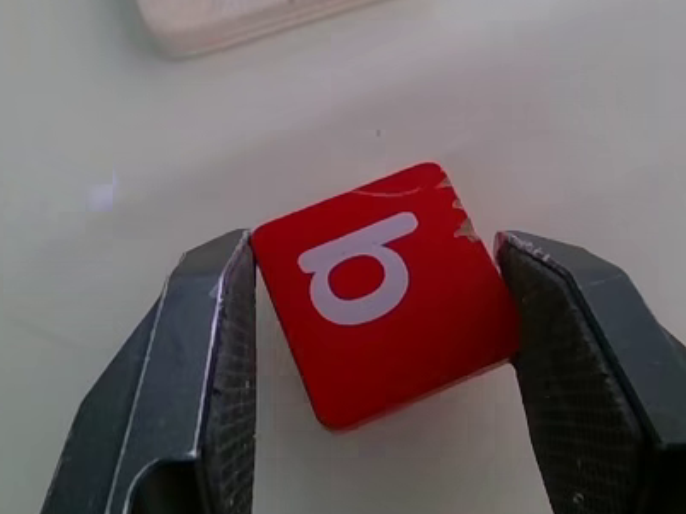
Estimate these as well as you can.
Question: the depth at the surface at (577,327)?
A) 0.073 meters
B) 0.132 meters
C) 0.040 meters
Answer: A)

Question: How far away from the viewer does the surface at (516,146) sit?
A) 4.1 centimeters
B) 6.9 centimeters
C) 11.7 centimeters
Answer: C)

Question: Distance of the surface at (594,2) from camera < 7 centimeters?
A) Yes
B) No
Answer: B)

